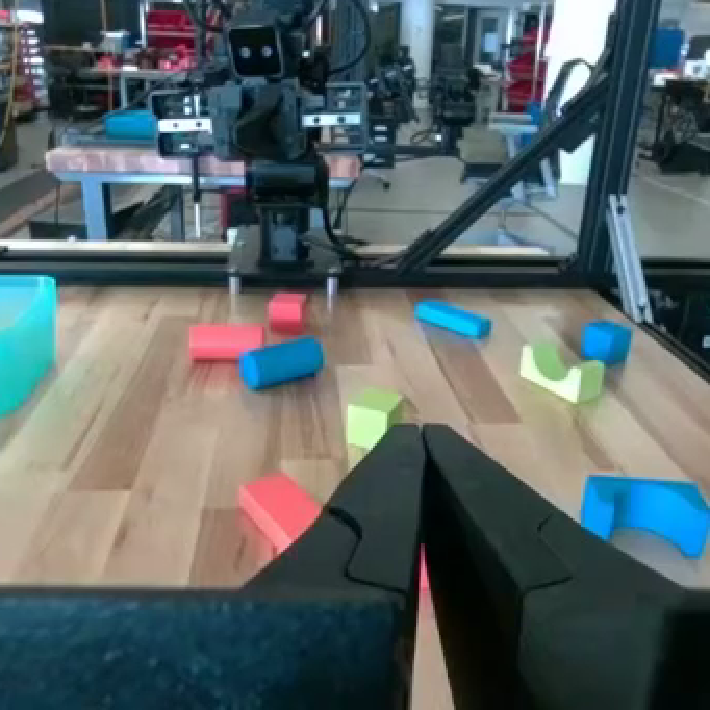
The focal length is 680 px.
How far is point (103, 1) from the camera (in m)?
3.719
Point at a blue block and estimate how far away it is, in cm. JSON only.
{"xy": [648, 504], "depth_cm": 37.7}
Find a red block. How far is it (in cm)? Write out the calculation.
Pixel: (219, 342)
Opposite edges: (190, 343), (263, 343)
Apparent size = 263 − 190 = 73 px
True size ≈ 6.0 cm
Depth = focal length × true size ÷ apparent size = 680 × 6.0 ÷ 73 = 55.9 cm
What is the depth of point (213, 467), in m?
0.424
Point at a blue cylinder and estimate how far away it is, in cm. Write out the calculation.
Pixel: (273, 365)
Opposite edges: (242, 373), (321, 353)
Apparent size = √((321 − 242)² + (373 − 353)²) = 81 px
True size ≈ 6.5 cm
Depth = focal length × true size ÷ apparent size = 680 × 6.5 ÷ 81 = 54.6 cm
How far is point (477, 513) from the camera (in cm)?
7.6
